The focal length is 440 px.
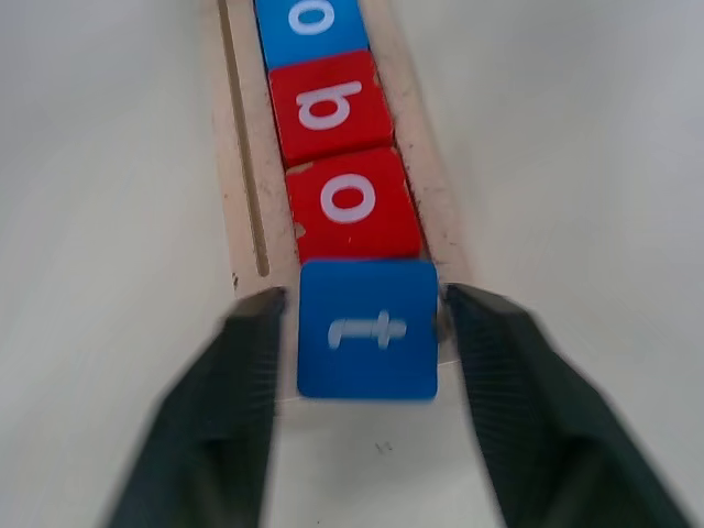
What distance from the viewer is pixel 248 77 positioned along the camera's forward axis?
0.12 meters

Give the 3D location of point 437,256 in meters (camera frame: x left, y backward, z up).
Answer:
(-0.022, -0.107, 0.002)

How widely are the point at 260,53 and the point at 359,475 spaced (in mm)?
114

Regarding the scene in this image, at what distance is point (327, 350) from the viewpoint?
0.09 m

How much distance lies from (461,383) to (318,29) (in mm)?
105

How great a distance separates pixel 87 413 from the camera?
120 mm

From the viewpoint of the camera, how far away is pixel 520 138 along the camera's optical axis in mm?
130

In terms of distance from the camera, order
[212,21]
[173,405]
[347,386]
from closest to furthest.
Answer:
1. [173,405]
2. [347,386]
3. [212,21]

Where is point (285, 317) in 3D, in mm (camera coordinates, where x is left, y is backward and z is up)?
(14, -100, -12)

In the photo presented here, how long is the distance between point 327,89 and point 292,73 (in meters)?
0.01

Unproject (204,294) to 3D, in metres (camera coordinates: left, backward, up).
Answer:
(0.042, -0.129, -0.009)

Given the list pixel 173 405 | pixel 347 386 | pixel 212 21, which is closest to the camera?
pixel 173 405

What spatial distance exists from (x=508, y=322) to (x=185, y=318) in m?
0.09

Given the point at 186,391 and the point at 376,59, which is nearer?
the point at 186,391

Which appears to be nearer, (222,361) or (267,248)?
(222,361)

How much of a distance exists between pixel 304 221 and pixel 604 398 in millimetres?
71

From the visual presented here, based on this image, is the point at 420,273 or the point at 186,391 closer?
the point at 186,391

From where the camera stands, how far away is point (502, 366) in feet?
0.23

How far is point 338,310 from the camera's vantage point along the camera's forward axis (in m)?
0.09

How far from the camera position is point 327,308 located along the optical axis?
0.09 metres

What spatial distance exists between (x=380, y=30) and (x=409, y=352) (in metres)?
0.10

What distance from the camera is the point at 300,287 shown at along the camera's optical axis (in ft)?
0.31

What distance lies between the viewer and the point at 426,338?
3.58 inches
